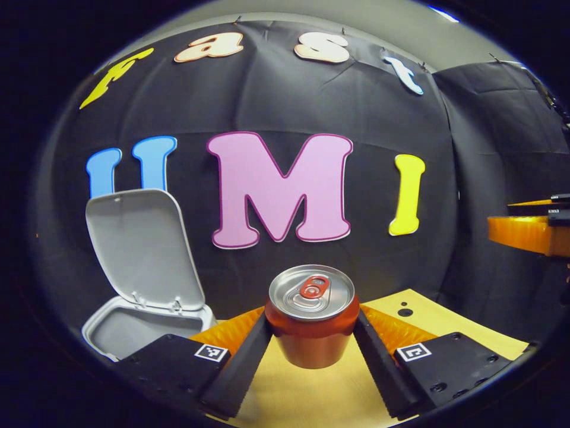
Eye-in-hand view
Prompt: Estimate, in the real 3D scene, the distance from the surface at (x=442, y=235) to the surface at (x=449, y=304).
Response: That's roughly 17.6 inches.

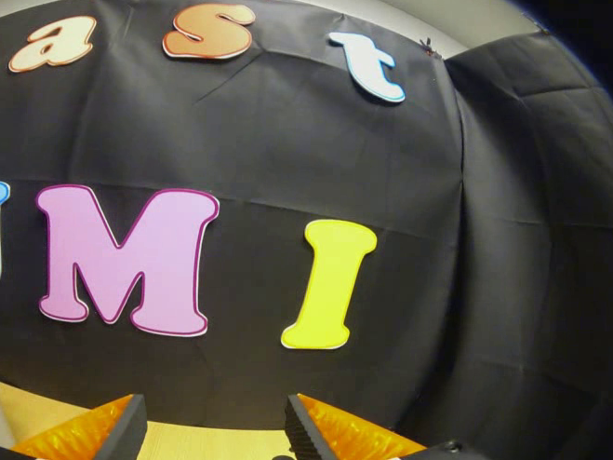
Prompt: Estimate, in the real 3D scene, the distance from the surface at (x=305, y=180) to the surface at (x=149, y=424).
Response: That's roughly 29.0 inches.

